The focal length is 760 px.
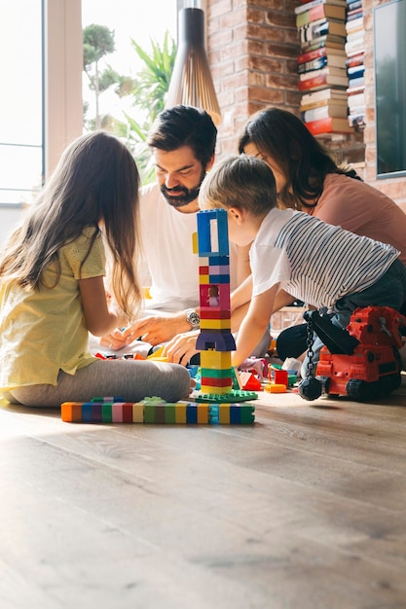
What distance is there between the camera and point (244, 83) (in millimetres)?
3949

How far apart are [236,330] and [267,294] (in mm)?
632

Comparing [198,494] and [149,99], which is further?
[149,99]

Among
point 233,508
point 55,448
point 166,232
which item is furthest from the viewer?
point 166,232

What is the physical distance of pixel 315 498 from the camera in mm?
1085

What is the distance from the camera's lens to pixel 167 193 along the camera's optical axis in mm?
2762

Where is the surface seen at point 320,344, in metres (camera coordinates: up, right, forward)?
(-0.12, 0.36, 2.30)

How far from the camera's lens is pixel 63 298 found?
191 cm

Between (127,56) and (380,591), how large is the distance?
3.61 meters

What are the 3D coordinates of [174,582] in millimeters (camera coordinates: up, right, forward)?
(-283, -29, 775)

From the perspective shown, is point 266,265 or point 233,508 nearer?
point 233,508

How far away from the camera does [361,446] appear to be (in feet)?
4.75

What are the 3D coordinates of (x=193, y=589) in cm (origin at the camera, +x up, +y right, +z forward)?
(-28, -1, 76)

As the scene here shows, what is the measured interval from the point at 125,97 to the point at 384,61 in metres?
1.31

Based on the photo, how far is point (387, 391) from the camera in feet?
6.95

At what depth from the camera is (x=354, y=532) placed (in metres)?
0.93

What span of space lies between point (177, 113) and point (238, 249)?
53cm

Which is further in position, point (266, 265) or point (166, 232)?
point (166, 232)

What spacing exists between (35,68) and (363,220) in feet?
6.48

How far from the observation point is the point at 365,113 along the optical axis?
12.0 feet

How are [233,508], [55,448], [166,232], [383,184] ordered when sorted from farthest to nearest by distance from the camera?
[383,184] → [166,232] → [55,448] → [233,508]

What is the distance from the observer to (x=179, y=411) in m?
1.71

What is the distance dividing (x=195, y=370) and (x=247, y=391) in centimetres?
33
